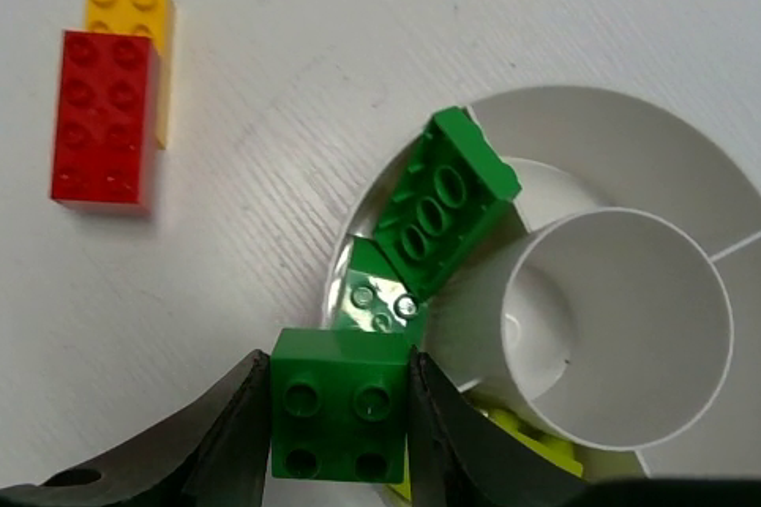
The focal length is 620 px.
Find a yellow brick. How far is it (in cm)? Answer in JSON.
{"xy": [136, 8], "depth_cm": 24.6}
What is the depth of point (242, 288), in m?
0.26
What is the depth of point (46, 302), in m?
0.25
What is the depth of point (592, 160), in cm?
22.8
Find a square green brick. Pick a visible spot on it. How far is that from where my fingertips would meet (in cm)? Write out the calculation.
Where the fingertips would meet: pixel (340, 367), depth ≈ 14.9 cm
Square green brick: pixel (340, 383), depth ≈ 13.7 cm
Forward = object depth − fingertip depth = 13.7 − 14.9 = -1.2 cm
Right of the fingertips ≈ 0.0 cm
Down from the fingertips ≈ 0.2 cm
Straight-line distance = √(forward² + right² + down²) = √((-1.2)² + 0.0² + 0.2²) = 1.2 cm
